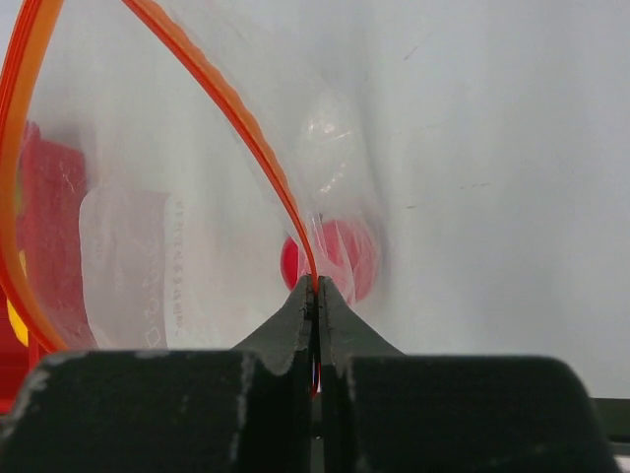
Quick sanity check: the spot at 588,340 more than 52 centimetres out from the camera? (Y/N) N
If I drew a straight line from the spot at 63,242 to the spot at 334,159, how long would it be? roughly 32.2 centimetres
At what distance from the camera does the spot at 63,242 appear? roughly 44.2 centimetres
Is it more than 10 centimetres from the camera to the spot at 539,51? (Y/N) Y
